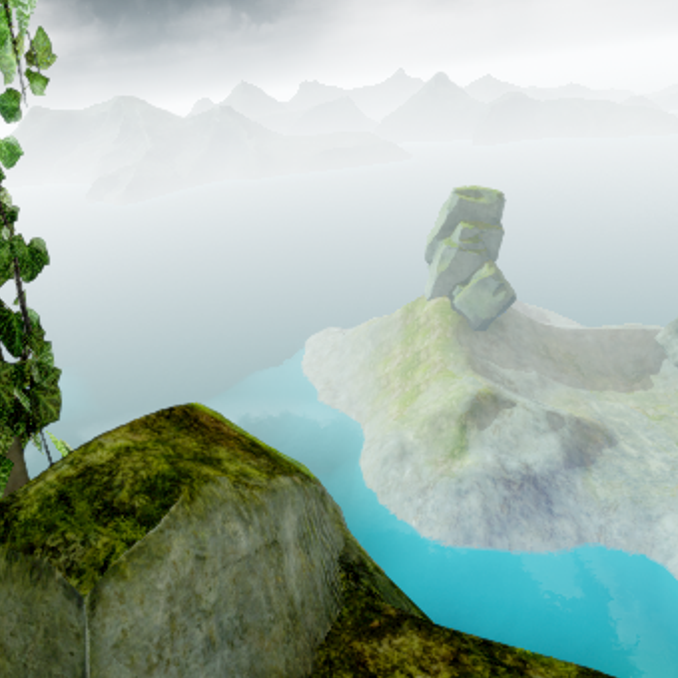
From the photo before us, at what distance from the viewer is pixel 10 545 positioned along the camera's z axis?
120 centimetres

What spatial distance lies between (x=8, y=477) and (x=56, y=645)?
1241 millimetres

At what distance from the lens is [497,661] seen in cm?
168

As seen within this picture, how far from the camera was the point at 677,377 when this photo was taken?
83.4 meters

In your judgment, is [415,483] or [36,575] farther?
[415,483]

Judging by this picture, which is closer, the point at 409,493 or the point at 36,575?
the point at 36,575

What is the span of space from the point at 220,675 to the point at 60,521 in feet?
1.41

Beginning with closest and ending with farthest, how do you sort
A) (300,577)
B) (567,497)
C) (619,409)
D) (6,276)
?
(300,577)
(6,276)
(567,497)
(619,409)

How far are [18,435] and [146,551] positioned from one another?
1.22 meters

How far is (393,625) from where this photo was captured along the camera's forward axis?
175cm

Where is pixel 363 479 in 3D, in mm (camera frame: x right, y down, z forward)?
(1829, 14342, 73881)

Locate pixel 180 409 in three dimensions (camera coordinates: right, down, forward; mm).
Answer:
(-479, 200, 1895)

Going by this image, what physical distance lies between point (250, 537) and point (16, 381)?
1057mm

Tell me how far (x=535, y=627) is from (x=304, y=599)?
2476 inches

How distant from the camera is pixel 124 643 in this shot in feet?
3.84

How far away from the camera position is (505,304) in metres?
85.0

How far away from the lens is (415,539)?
6574 centimetres

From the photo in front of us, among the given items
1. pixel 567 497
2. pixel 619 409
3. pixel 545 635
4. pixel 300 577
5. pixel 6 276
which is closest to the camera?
pixel 300 577

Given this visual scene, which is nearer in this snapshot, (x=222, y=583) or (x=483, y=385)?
(x=222, y=583)

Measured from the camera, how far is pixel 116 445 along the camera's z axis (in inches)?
58.3

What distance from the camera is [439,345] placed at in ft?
273

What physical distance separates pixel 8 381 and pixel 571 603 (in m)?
64.1

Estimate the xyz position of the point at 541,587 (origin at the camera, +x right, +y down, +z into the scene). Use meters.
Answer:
(15.67, 19.52, 60.94)
